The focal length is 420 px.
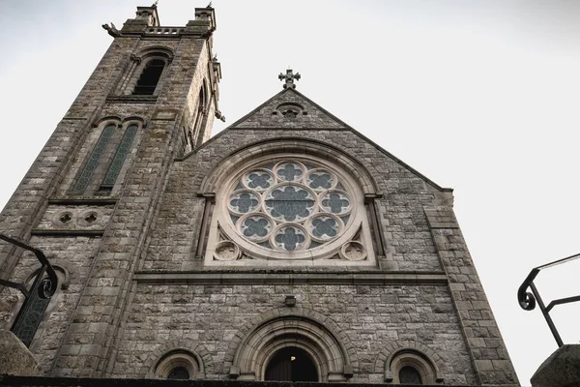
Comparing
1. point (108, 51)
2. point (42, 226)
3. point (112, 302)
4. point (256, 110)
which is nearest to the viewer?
point (112, 302)

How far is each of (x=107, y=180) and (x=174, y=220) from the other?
236 cm

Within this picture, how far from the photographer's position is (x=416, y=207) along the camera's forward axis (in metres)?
9.72

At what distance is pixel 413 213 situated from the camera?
9.59 m

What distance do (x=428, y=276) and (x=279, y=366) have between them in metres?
3.35

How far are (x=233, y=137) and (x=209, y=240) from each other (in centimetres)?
363

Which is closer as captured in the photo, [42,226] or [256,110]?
[42,226]

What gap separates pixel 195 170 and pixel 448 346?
7.00m

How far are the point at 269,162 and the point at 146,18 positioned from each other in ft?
38.4

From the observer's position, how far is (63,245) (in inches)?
335

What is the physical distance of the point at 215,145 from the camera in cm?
1139

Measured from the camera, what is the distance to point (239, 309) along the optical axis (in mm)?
7699

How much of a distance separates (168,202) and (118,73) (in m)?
6.91

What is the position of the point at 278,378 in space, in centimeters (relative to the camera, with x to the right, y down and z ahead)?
(-19, 322, 723)

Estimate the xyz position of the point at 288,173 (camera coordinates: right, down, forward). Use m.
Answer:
(-0.04, -0.53, 11.11)

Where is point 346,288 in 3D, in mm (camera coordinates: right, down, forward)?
(1098, 1849, 8062)

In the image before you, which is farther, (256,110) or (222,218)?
(256,110)

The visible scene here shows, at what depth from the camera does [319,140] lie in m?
11.5

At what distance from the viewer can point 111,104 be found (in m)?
12.9

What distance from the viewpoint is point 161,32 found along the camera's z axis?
17688mm

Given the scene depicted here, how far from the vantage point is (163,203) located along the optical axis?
9797mm

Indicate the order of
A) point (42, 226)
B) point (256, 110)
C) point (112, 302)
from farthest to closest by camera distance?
point (256, 110) → point (42, 226) → point (112, 302)

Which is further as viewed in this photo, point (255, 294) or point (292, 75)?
point (292, 75)
